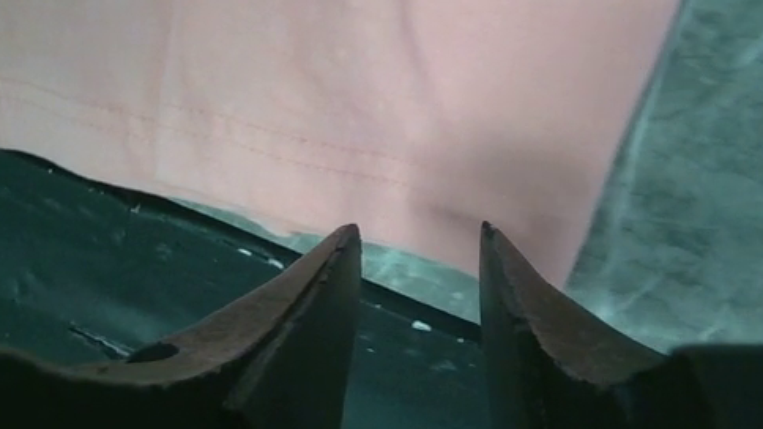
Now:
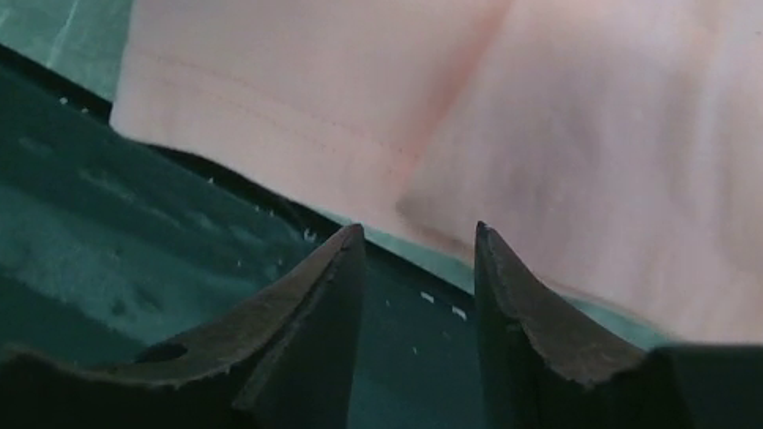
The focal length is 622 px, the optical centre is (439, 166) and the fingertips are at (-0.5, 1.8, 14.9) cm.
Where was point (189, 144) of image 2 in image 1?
[9, 143]
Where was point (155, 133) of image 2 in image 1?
out of view
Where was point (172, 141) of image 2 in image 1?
out of view
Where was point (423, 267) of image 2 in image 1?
[230, 225]
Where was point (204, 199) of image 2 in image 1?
[53, 188]
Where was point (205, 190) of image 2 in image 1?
[52, 180]
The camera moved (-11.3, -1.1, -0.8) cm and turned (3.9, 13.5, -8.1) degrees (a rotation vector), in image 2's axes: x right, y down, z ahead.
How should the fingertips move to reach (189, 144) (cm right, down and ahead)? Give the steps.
Match in image 1: (9, 143)
Lens distortion: small
With the camera's turn undone = (9, 143) rotated by (-3.9, -13.5, 8.1) degrees = (-246, 99)
Parallax in x = -246 - 189 = -435 px
Pixels from centre = -246 - 439 = -685 px
Depth = (focal length · move right - pixels from centre · move ahead) / parallax = (622 · (-11.3) - (-685) · (-0.8)) / (-435) = (-7028.6 - 548) / (-435) = -7576.6 / (-435) = 17.4 cm
Right of the camera = (x - centre x) · depth / focal length = (189 - 439) · 17.4 / 622 = -7.0 cm
Down from the camera = (y - centre y) · depth / focal length = (144 - 166) · 17.4 / 622 = -0.6 cm
From the fingertips = (right, down, depth) - fingertips = (-7.0, -0.6, 17.4) - (-0.5, 1.8, 14.9) = (-6.5, -2.4, 2.5) cm
Would closing now pinch that exact spot? no
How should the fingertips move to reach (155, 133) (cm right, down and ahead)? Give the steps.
Match in image 1: out of view, so can't triangulate
Depth by eye ≈ 17.1 cm
Right of the camera = (x - centre x) · depth / focal length = (155 - 439) · 17.1 / 622 = -7.8 cm
Down from the camera = (y - centre y) · depth / focal length = (133 - 166) · 17.1 / 622 = -0.9 cm
From the fingertips = (right, down, depth) - fingertips = (-7.8, -0.9, 17.1) - (-0.5, 1.8, 14.9) = (-7.3, -2.7, 2.2) cm
Would closing now pinch that exact spot? no
